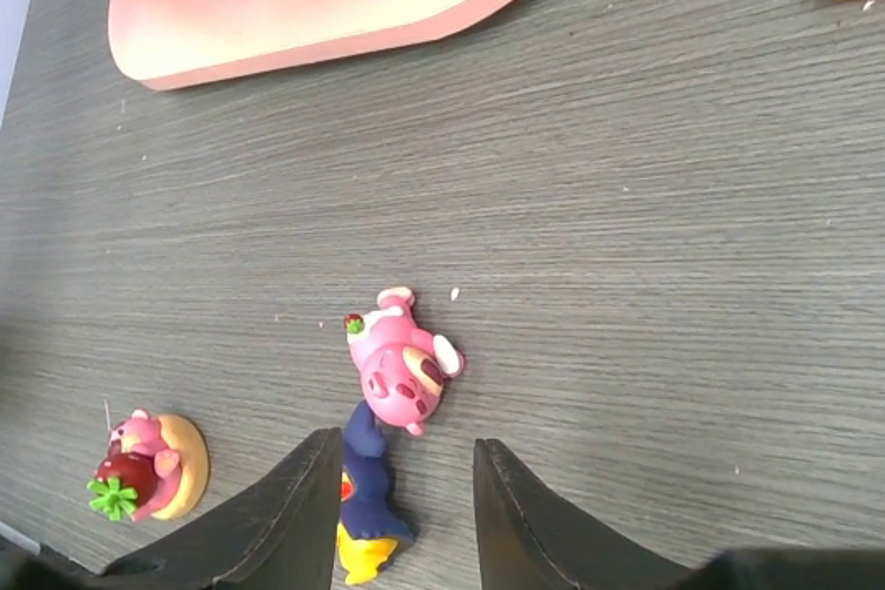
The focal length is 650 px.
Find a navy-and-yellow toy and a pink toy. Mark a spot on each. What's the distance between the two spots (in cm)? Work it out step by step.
Navy-and-yellow toy: at (371, 534), depth ≈ 25.1 cm
Pink toy: at (404, 361), depth ≈ 25.9 cm
Gap in the image plane ≈ 6.8 cm
Depth gap = 25.9 − 25.1 = 0.8 cm
Straight-line distance = √(gap in the image plane² + depth gap²) = √(6.8² + 0.8²) = 6.8 cm
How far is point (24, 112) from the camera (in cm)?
61.7
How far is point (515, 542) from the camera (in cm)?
9.0
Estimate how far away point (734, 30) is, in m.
0.232
